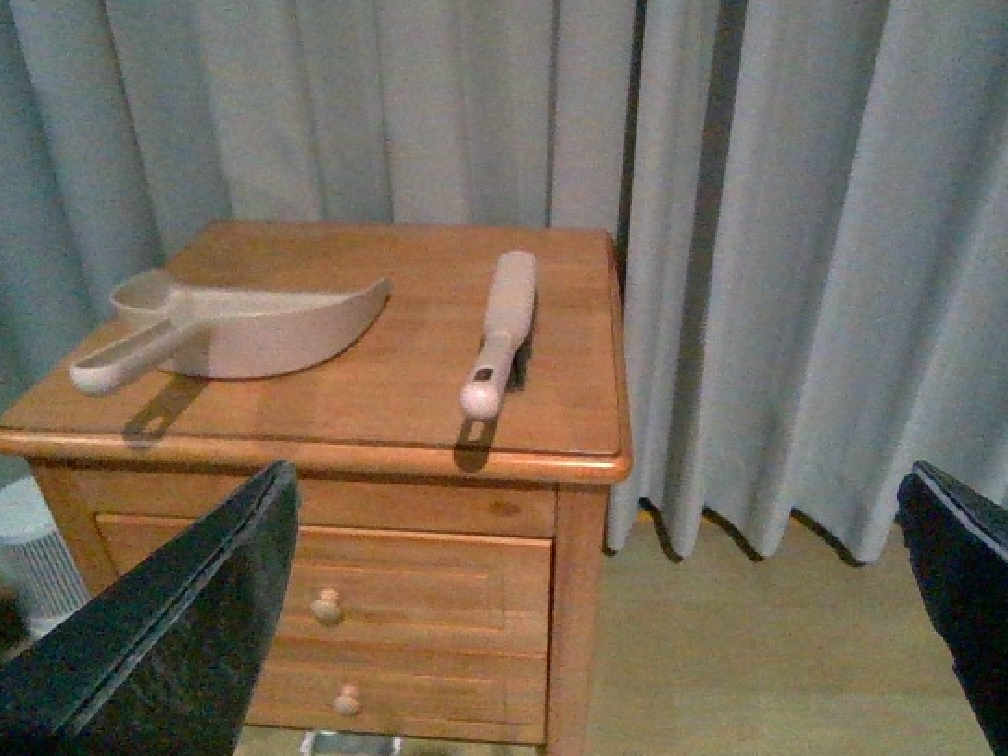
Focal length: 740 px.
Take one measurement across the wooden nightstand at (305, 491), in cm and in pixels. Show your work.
Actual span ~ 51.7 cm
Edge pixels: (278, 726), (337, 227)
Span in pixels = sqrt((337 - 278)**2 + (726 - 227)**2) = 502 px
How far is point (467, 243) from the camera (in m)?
0.802
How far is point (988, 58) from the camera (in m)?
0.731
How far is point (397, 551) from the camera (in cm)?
58.4
